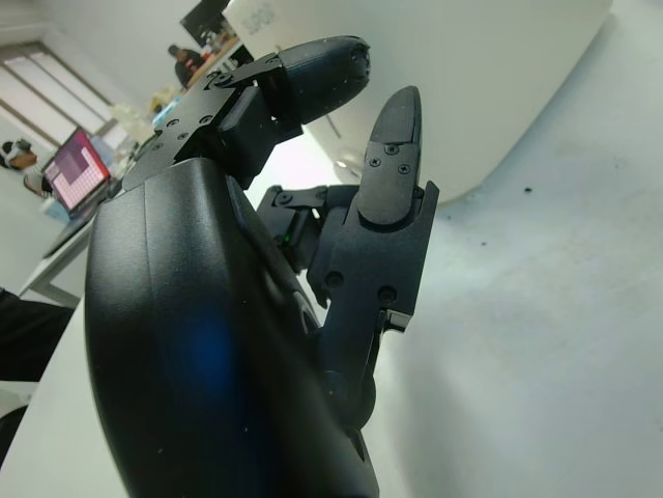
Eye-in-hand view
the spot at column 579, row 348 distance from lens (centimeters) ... 10.4
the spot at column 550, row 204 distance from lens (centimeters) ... 13.8
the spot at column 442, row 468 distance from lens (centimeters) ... 10.7
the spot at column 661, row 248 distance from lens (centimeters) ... 10.5
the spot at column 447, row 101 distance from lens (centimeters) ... 13.9
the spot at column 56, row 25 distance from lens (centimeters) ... 268.6
